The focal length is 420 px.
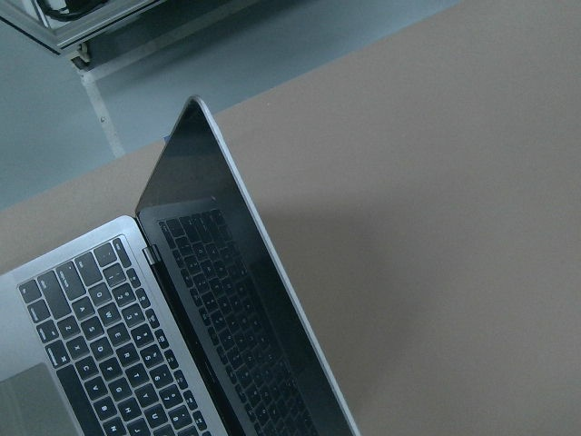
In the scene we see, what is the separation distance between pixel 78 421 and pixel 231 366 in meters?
0.140

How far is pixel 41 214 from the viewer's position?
39.5 cm

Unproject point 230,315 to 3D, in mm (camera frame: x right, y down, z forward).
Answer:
(-52, 82, 362)

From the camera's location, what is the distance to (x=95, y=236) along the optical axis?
0.365m

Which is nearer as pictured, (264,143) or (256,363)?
(256,363)

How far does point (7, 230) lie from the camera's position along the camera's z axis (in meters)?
0.397

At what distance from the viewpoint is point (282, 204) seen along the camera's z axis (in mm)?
379

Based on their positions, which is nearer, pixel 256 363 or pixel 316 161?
pixel 256 363

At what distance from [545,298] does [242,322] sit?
258mm

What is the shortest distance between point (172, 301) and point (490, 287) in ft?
0.900

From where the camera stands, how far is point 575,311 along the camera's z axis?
0.356 m

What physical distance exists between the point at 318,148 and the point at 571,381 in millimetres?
295

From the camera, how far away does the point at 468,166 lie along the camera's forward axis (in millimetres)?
365

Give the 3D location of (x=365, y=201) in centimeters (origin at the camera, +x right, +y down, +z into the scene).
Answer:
(6.6, -1.6, 37.3)

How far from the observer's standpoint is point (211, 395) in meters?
0.359

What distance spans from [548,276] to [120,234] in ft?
1.207

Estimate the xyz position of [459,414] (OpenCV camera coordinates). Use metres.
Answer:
(0.146, 0.169, 0.364)

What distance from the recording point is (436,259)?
366 mm

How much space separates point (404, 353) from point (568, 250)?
16.5 cm

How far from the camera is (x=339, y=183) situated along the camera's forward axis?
1.230ft
